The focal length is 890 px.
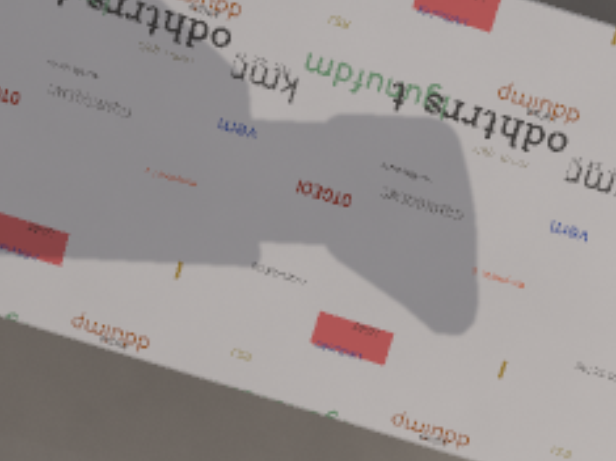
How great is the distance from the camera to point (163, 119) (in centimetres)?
21.6

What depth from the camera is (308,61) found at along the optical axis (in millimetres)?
213

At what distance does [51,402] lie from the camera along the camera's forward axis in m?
0.25

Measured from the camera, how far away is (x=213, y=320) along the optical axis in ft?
0.72

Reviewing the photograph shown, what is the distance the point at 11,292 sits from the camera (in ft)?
0.73

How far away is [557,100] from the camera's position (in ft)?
0.69

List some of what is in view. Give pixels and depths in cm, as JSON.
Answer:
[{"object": "box", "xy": [431, 205], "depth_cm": 21.3}]

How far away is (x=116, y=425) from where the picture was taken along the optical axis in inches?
9.91

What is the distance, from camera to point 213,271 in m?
0.22
